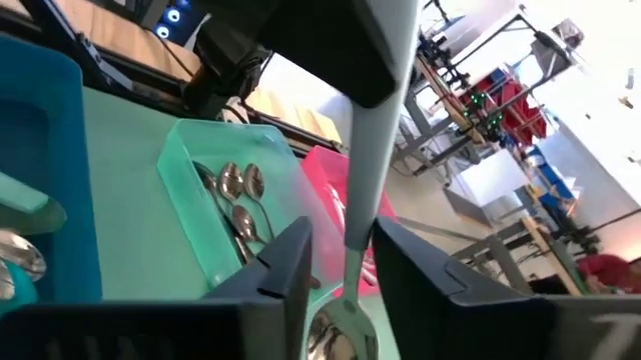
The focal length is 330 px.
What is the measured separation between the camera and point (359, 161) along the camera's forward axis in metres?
0.098

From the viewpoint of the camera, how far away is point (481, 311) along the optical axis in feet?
0.172

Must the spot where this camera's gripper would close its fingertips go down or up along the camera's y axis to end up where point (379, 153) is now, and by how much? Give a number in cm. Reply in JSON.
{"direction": "up", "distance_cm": 2.6}

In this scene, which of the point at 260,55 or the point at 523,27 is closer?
the point at 260,55

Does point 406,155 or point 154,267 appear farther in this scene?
point 406,155

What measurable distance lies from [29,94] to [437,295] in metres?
0.411

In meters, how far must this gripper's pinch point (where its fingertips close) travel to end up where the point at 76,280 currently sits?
0.246

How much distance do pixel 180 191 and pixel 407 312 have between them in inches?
13.36

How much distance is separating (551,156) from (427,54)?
2356 mm

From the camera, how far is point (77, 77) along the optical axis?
30.8 cm

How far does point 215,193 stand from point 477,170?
515.6 cm

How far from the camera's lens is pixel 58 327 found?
34 mm

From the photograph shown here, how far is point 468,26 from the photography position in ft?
12.347

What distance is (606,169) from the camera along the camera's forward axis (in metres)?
4.132

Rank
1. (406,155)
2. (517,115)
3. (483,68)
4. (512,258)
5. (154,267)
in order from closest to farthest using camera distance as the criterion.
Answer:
(154,267), (512,258), (406,155), (483,68), (517,115)

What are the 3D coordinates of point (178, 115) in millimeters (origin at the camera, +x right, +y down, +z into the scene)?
(-197, -90, 458)

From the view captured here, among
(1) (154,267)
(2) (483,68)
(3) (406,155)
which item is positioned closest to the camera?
(1) (154,267)

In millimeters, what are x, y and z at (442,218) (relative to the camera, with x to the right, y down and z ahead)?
(1351, 429, 3593)

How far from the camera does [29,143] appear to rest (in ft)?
0.999

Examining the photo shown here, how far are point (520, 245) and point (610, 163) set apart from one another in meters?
2.430

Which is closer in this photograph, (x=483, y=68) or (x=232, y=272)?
(x=232, y=272)

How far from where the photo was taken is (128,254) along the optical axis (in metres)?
0.314

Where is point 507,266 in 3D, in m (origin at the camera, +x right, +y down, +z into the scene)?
(1.561, 0.723, 2.699)

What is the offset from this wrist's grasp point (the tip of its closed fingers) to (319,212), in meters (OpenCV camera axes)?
(-0.009, 0.033, 0.404)

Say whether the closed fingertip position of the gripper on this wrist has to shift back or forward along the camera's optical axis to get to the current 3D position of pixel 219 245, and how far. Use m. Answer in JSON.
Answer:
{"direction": "forward", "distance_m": 0.228}

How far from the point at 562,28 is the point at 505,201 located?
244.7cm

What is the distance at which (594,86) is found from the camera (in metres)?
4.232
